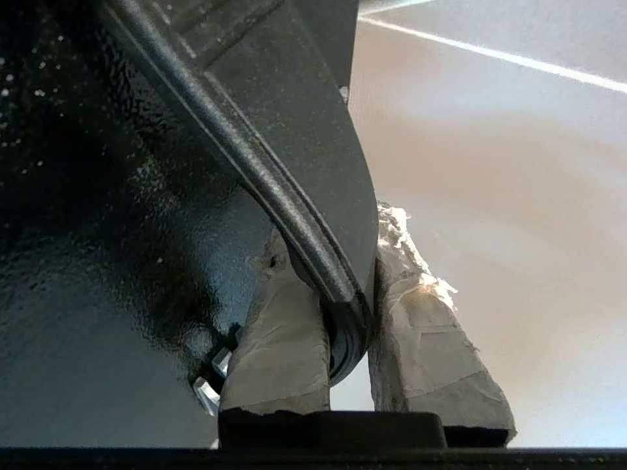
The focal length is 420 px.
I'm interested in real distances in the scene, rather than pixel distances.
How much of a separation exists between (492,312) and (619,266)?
0.111 m

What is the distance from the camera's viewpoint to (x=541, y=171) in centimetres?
38.9

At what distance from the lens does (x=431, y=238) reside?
1.376ft

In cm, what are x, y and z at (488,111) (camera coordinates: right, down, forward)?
(16.8, -11.8, 40.7)

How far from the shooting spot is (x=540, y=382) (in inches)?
14.91

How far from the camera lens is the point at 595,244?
0.372 m

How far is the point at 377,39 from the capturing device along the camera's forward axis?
1.475ft

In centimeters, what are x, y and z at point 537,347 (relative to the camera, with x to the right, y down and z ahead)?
(20.2, 10.2, 38.2)

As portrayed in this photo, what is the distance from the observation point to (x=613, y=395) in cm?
36.0

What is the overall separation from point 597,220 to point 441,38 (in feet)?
0.748

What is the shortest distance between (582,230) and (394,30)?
0.270 meters

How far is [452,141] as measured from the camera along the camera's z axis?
41.7 cm

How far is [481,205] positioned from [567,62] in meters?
0.144

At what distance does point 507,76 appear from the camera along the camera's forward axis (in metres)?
0.403

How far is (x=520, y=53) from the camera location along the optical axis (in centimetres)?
39.4

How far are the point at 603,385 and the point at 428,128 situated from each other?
27.9 cm

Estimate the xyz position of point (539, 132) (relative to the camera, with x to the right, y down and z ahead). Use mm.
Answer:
(208, -95, 391)

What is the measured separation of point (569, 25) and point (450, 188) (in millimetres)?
161
